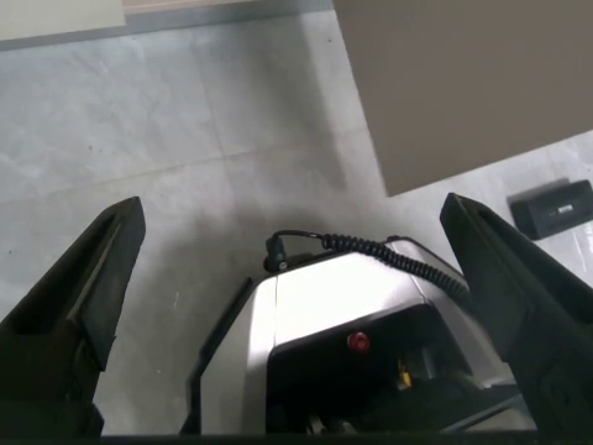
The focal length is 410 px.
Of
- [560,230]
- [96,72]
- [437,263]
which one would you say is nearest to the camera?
[437,263]

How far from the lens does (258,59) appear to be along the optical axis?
826 millimetres

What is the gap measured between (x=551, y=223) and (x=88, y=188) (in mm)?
981

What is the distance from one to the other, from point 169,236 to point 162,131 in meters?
0.199

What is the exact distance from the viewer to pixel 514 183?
1.000 m

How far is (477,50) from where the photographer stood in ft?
1.838

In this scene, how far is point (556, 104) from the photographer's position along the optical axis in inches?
19.63

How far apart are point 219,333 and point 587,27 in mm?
546

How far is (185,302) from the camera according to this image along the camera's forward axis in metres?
0.727

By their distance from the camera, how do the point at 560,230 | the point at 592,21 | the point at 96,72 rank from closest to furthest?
the point at 592,21
the point at 96,72
the point at 560,230

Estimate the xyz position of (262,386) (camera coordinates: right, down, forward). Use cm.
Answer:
(-4.5, 20.7, 50.8)

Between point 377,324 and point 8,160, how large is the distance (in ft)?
2.179

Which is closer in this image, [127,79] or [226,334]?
[226,334]

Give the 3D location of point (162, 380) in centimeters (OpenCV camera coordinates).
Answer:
(-24.1, 28.2, 70.2)

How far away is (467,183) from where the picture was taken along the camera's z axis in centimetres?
95.5

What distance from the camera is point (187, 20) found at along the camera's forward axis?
0.764 m

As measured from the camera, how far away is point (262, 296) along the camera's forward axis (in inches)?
20.46

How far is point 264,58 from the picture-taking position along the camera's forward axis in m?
0.830

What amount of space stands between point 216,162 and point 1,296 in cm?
43.7

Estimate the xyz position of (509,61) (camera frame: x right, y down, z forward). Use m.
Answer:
(0.266, -0.203, 0.531)

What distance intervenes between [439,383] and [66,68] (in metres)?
0.784

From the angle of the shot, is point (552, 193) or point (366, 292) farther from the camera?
point (552, 193)

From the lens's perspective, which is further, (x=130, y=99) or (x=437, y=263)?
(x=130, y=99)
